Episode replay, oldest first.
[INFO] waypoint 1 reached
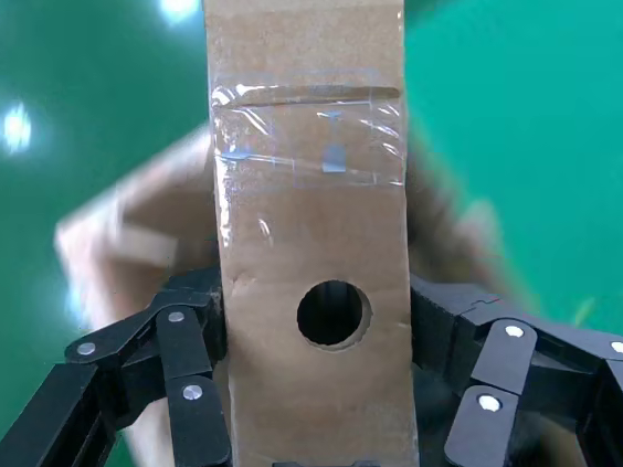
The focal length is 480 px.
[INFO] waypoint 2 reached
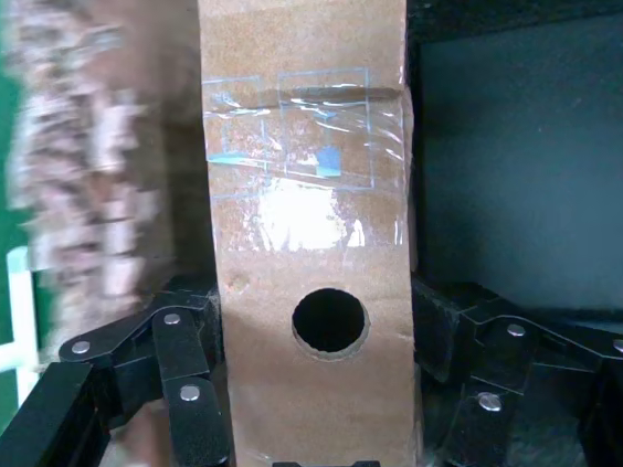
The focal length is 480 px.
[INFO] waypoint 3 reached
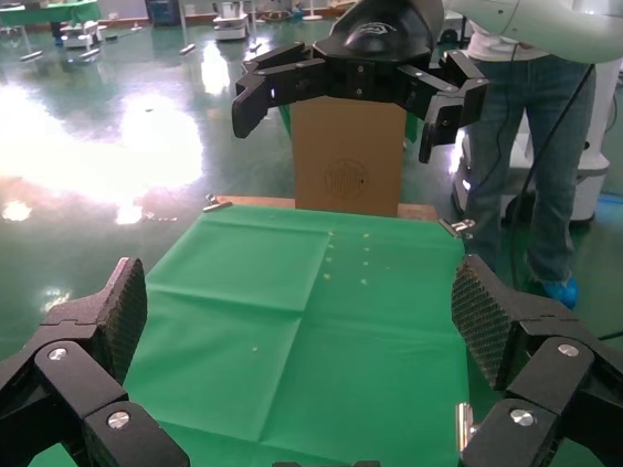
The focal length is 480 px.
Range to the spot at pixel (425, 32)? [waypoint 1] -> Its depth is about 0.533 meters.
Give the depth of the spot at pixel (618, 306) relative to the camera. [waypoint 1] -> That's 0.483 meters.
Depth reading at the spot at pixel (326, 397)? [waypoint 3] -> Looks like 0.679 meters.
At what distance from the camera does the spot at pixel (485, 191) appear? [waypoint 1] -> About 0.516 meters.
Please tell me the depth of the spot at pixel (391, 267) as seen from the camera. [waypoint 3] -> The spot at pixel (391, 267) sits about 0.950 meters away.
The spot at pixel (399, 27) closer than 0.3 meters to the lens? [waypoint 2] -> yes
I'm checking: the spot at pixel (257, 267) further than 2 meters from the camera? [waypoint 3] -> no
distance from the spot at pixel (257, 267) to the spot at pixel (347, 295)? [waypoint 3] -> They're about 0.181 meters apart.
